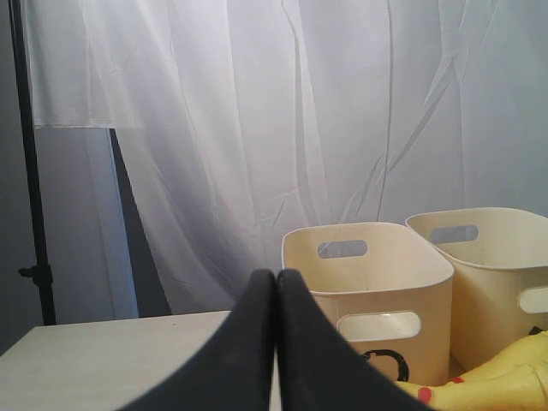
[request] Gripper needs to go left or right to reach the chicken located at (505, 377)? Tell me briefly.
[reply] With the gripper as reference, the chicken located at (505, 377) sits to the right.
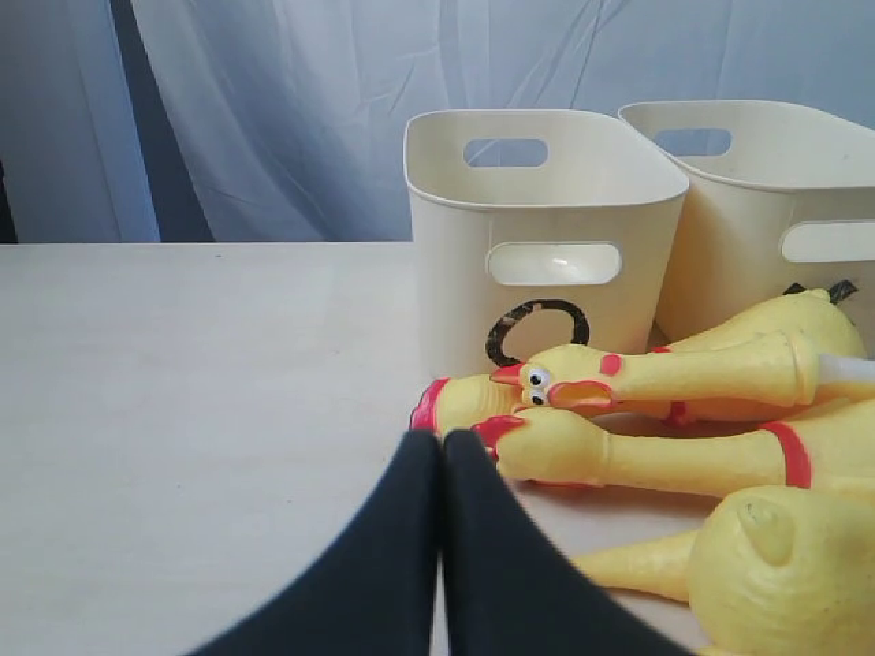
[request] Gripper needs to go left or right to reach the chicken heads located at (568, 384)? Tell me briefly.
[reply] With the gripper as reference, the chicken heads located at (568, 384) sits to the right.
